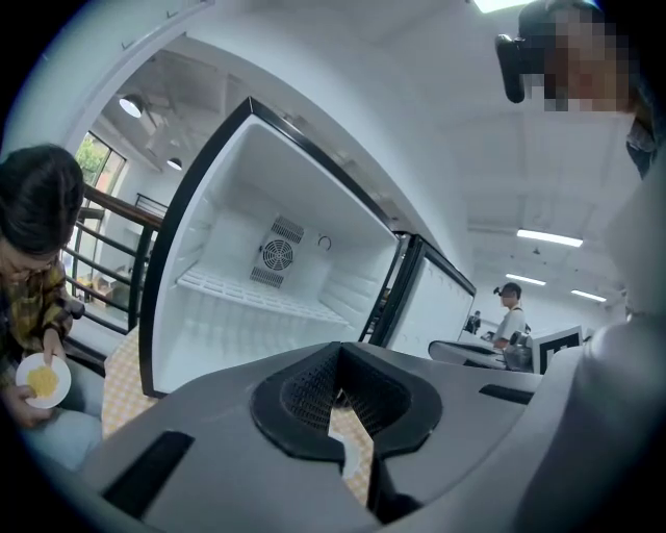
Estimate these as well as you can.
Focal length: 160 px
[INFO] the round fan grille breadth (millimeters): 77
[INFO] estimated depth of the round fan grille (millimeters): 400
